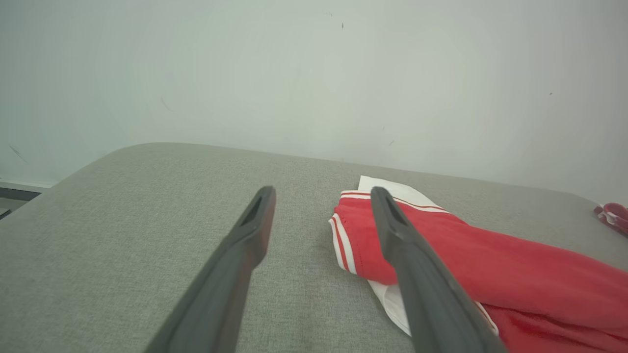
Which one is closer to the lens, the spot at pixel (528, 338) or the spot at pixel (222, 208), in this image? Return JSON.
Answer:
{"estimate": "spot at pixel (528, 338)"}
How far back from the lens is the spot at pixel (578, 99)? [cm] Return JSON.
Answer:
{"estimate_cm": 60.5}
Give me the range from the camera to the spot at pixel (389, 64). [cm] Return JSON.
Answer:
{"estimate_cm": 55.6}
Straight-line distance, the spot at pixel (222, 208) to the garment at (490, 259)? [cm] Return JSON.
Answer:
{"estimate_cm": 28.7}
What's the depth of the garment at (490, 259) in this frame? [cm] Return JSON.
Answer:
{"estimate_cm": 21.5}
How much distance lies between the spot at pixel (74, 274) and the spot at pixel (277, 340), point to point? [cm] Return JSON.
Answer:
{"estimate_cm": 18.6}
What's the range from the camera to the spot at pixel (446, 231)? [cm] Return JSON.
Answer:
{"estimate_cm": 24.4}
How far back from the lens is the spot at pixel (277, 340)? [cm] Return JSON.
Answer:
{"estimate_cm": 17.6}
